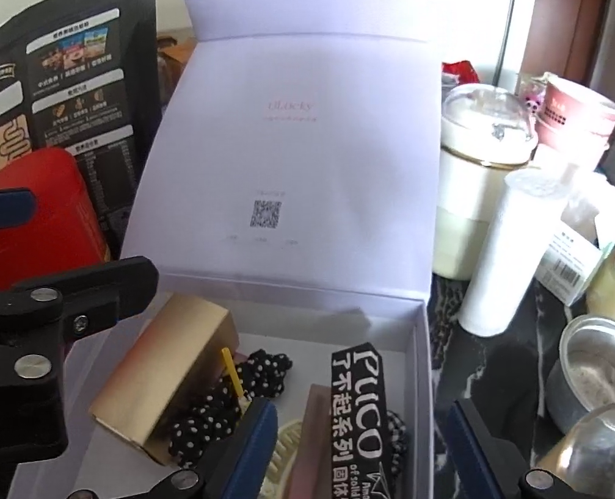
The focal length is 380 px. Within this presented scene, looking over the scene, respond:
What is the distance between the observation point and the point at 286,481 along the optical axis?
17.4cm

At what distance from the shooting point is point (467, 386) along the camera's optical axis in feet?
0.780

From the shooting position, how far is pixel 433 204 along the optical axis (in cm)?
23.8

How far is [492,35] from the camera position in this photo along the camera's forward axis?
67.5 centimetres

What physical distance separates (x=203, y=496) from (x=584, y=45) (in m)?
3.978

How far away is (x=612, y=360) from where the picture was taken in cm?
21.1

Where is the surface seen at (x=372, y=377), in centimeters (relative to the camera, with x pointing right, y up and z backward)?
(3.4, -6.8, -19.1)

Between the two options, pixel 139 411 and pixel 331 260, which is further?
pixel 331 260

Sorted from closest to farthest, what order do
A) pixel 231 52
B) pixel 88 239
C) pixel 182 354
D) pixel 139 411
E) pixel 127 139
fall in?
pixel 139 411 < pixel 182 354 < pixel 88 239 < pixel 127 139 < pixel 231 52

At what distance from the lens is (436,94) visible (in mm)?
262

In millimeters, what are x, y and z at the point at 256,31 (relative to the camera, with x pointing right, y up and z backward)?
(-53, 201, -302)

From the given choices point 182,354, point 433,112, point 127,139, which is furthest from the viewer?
point 127,139

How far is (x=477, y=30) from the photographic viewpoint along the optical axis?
68.1cm

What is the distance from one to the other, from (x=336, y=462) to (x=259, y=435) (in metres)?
0.090

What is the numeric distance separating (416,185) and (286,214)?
0.088 metres

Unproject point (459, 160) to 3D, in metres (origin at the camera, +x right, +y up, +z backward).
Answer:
(0.107, 0.067, -0.251)

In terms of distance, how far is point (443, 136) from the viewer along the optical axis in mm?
257

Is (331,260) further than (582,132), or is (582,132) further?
(582,132)

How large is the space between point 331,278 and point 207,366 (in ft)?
0.309

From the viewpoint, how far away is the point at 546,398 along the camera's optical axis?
215 mm

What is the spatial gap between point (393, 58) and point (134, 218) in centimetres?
23.9

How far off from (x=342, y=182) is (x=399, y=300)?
0.287 feet
